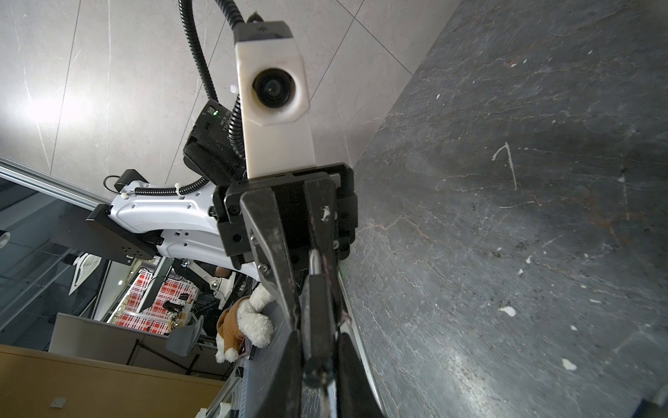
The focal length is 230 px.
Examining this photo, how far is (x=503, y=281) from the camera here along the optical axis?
0.245m

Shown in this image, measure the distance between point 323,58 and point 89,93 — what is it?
0.566 m

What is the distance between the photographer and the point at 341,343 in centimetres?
8.3

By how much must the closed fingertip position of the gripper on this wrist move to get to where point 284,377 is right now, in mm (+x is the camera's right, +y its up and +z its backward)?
(-9, 6, 28)

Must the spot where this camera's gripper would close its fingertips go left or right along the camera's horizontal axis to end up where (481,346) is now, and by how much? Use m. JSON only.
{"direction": "right", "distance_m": 0.167}

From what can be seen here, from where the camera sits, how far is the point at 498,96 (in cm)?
33.9

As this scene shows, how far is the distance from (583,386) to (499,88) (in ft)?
1.120

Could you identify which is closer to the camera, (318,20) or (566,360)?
(566,360)

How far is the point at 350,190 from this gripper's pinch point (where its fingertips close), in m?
0.096

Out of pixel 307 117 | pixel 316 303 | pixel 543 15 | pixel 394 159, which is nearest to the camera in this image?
pixel 316 303

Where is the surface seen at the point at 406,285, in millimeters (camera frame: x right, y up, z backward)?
(129, -106, -346)

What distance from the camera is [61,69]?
1.722 feet

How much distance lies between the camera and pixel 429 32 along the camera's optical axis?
0.614 meters

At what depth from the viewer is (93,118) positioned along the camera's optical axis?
22.64 inches

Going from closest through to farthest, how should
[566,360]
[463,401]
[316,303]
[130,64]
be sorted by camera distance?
[316,303] < [566,360] < [463,401] < [130,64]

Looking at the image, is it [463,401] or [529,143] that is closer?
[463,401]

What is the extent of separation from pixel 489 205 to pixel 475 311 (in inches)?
4.73

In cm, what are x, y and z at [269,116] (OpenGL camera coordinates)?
(-3.1, 5.4, -14.5)

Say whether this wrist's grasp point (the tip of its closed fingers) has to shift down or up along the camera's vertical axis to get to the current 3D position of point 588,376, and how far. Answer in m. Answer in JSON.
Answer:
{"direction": "down", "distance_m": 0.067}

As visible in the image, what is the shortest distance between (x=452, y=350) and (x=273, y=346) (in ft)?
1.608

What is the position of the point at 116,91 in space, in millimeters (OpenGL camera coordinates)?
(-487, 264, -559)

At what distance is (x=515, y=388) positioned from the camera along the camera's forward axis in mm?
206

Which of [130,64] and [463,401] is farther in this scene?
[130,64]

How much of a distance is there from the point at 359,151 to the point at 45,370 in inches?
105.98

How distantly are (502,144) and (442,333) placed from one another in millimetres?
237

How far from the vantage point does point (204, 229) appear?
34.3 cm

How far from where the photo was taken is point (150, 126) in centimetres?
60.4
